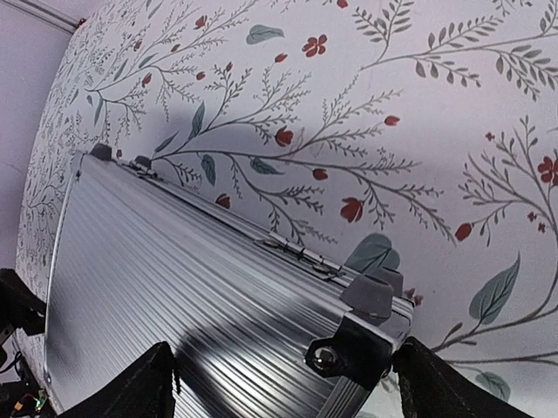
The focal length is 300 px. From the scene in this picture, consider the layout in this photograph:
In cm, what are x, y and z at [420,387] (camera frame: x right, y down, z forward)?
(4.3, 5.5, 7.3)

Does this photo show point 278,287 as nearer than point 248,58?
Yes

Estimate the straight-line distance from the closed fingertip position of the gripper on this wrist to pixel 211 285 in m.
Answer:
0.04

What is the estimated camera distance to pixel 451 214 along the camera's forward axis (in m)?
0.11

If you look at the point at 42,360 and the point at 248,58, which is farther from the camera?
the point at 42,360

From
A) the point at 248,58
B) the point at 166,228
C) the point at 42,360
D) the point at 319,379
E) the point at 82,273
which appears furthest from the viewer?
the point at 42,360

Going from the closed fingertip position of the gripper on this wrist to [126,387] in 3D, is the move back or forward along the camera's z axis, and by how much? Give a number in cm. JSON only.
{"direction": "back", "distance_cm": 3.2}

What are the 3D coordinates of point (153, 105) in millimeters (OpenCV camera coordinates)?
(-108, -87, 229)

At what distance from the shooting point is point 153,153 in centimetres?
21.7

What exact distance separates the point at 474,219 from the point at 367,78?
0.09m

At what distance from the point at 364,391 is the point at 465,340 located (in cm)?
6.2

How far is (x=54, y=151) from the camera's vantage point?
36.2cm

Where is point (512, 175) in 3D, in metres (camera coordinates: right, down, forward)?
(0.100, -0.014, 0.101)

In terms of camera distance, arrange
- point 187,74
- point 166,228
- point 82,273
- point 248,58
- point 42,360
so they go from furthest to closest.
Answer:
point 42,360
point 187,74
point 248,58
point 82,273
point 166,228

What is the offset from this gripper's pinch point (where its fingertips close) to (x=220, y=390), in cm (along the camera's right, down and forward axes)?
(-2.4, 1.5, 0.0)

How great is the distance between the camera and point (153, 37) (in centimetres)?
25.6

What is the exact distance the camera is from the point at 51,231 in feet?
1.06

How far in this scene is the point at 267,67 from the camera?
173 millimetres

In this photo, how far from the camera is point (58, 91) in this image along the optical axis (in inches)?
16.54

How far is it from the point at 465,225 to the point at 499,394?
3.14 inches

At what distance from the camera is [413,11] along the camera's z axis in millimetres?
131

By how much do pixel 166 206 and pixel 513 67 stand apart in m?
0.18

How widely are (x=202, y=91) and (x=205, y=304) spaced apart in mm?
157

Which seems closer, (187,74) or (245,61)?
(245,61)

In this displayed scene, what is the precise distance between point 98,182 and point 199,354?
11.4 cm

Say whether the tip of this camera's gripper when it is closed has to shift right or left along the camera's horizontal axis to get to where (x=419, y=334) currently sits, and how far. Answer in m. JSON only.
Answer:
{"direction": "right", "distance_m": 0.059}

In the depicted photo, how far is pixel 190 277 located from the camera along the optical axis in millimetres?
107
